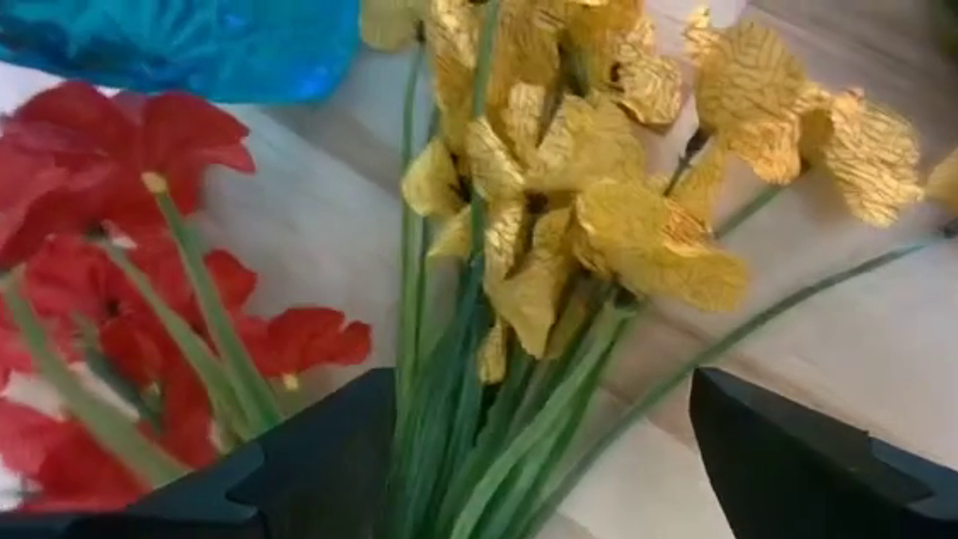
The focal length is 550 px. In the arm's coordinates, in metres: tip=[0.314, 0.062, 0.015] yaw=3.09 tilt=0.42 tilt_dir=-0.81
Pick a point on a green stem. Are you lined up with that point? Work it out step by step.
Green stem: at (157, 469)
Where the gripper would land: (564, 387)
Error right in the picture ≈ -0.083 m
Error up in the picture ≈ -0.019 m
Picture right, in the arm's axes = (cos(yaw), sin(yaw)) = (cos(3.09), sin(3.09)) = (-0.999, 0.052)
Picture up, in the arm's axes = (-sin(yaw), cos(yaw)) = (-0.052, -0.999)
Move = error right · picture right + error up · picture up = -0.083 · (-0.999, 0.052) + (-0.019) · (-0.052, -0.999) = (0.084, 0.015) m
Target = tip + move = (0.314, 0.062) + (0.084, 0.015) = (0.398, 0.077) m
Length of the move = √(0.084² + 0.015²) = 0.085 m
Lined up (within 0.02 m)? 0.085 ≥ 0.02, so no
